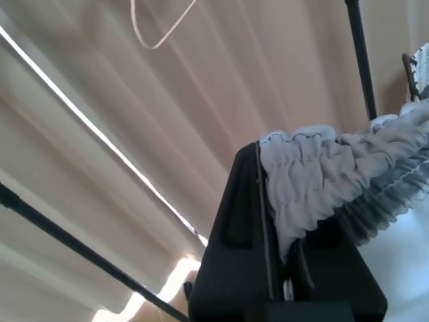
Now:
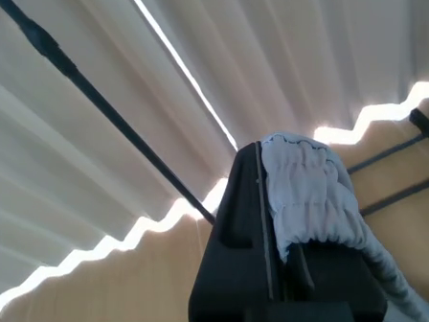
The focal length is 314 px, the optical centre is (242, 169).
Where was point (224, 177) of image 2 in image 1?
[184, 257]
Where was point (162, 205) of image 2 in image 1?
[119, 296]
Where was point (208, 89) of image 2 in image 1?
[155, 179]
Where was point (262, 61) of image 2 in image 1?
[204, 149]
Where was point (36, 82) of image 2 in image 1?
out of view
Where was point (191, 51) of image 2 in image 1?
[135, 148]
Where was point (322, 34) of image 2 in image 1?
[256, 119]
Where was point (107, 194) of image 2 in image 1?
[57, 293]
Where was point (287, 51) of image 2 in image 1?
[227, 136]
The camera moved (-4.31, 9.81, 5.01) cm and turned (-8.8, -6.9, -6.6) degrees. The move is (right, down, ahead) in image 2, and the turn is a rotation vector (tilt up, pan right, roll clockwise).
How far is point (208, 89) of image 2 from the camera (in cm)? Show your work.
In image 1: (155, 179)
Lens distortion: small
With the camera's turn undone = (155, 179) rotated by (8.8, 6.9, 6.6) degrees = (196, 123)
Parallax in y = 123 - 89 = 34 px
Pixels from centre = 123 - 169 = -46 px
Depth = (focal length * move down - pixels from centre * move ahead) / parallax = (314 * 9.81 - (-46) * 5.01) / 34 = (3080.34 - (-230.46)) / 34 = 3310.8 / 34 = 97.4 cm
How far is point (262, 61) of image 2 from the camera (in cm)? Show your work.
In image 1: (204, 149)
Lens distortion: small
With the camera's turn undone = (204, 149) rotated by (8.8, 6.9, 6.6) degrees = (247, 98)
Parallax in y = 98 - 61 = 37 px
Pixels from centre = 98 - 169 = -71 px
Depth = (focal length * move down - pixels from centre * move ahead) / parallax = (314 * 9.81 - (-71) * 5.01) / 37 = (3080.34 - (-355.71)) / 37 = 3436.05 / 37 = 92.9 cm
